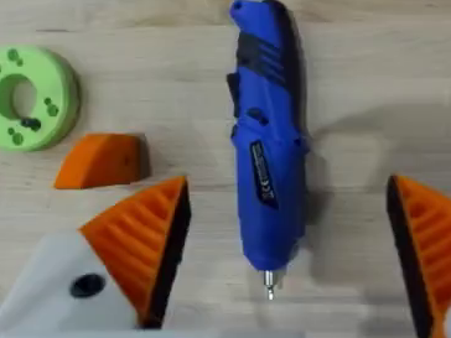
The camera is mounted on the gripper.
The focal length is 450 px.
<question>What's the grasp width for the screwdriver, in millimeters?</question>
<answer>The screwdriver measures 54 millimeters across.</answer>
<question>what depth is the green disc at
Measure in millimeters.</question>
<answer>Seen from the camera, the green disc lies at a depth of 390 millimeters.</answer>
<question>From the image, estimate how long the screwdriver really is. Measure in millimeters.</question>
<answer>The longest measurement of the screwdriver is around 214 millimeters.</answer>
